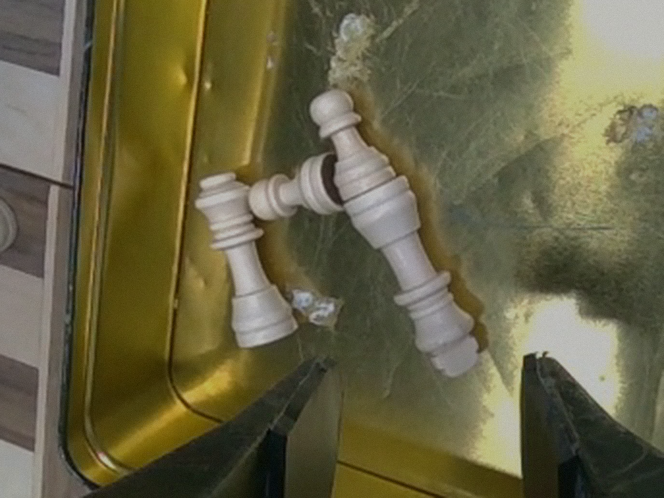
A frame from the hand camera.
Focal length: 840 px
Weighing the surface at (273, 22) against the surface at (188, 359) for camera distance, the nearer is the surface at (273, 22).
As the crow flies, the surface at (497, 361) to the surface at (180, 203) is 10 cm.
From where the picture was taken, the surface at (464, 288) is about 23 cm away.
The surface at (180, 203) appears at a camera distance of 25 cm.
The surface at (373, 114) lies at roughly 23 cm from the camera.
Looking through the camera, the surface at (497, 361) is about 23 cm away.
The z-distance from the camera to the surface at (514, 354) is 22 cm.
